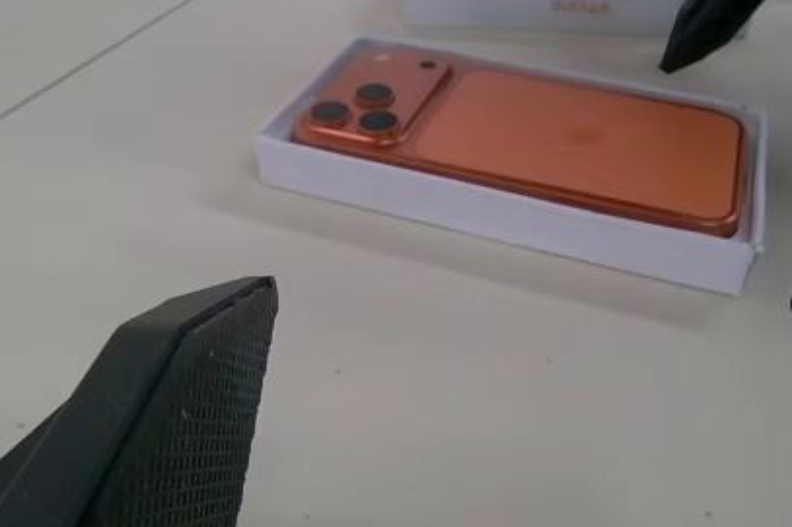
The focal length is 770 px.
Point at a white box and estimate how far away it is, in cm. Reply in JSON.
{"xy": [674, 255], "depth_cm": 24.8}
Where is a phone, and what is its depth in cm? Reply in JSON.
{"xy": [596, 148], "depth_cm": 27.3}
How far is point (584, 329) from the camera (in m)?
0.237
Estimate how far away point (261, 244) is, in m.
0.262
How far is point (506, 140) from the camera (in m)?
0.274
